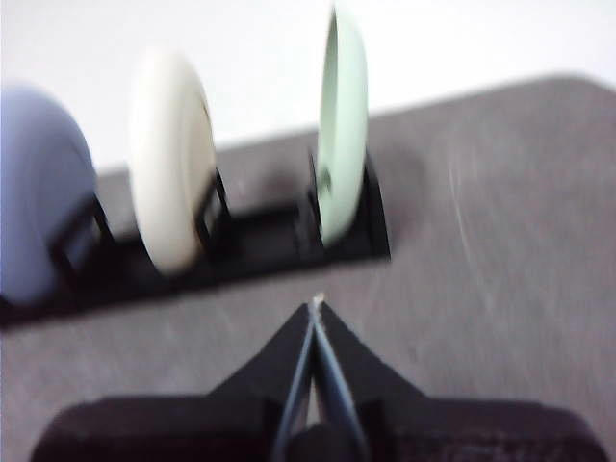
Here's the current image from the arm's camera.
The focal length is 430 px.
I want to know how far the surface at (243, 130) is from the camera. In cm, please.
76.4 centimeters
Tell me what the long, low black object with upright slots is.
It looks like a rack for holding plates or similar discs upright.
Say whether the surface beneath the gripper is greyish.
Yes, it is.
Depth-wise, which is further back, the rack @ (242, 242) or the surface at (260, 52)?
the surface at (260, 52)
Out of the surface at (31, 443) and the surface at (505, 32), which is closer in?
the surface at (31, 443)
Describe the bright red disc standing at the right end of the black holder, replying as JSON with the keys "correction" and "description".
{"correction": "The disc at the right end is pale green, not bright red.", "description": "A thin, pale green disc standing upright, seen nearly edge-on."}
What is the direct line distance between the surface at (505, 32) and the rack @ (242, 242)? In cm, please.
54.9 centimeters
